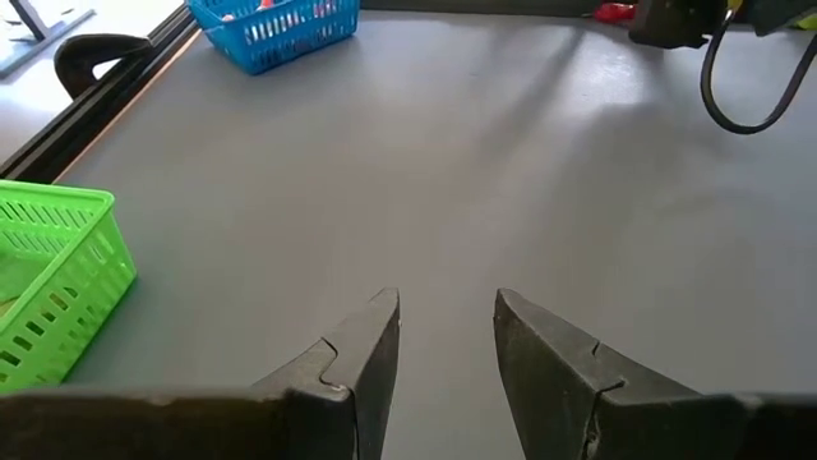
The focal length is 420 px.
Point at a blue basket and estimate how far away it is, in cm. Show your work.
Position in the image: (268, 36)
Endpoints: (207, 37), (349, 37)
Size in pixels = 349 − 207 = 142 px
Real size ≈ 13.8 cm
Depth = focal length × real size / size in pixels = 420 × 13.8 / 142 = 40.8 cm
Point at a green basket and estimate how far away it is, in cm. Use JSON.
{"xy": [67, 263], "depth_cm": 19.0}
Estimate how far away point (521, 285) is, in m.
0.239
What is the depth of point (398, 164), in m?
0.308
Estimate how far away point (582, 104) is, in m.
0.351
